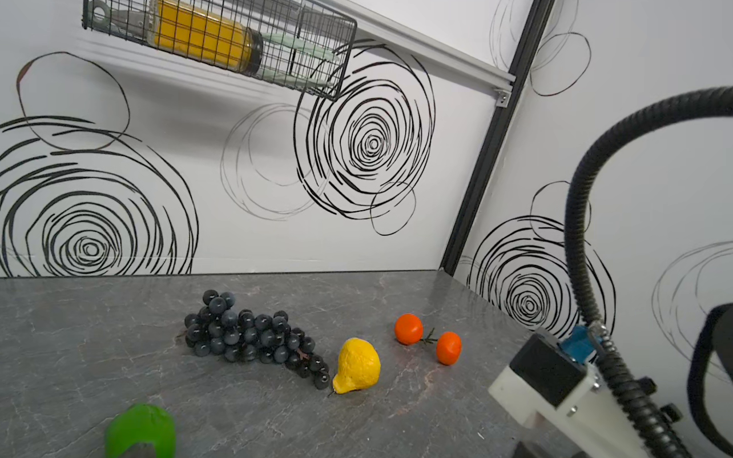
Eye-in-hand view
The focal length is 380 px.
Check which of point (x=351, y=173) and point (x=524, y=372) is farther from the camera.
point (x=351, y=173)
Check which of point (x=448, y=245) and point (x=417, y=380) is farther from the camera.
point (x=448, y=245)
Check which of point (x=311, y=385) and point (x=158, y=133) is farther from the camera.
point (x=158, y=133)
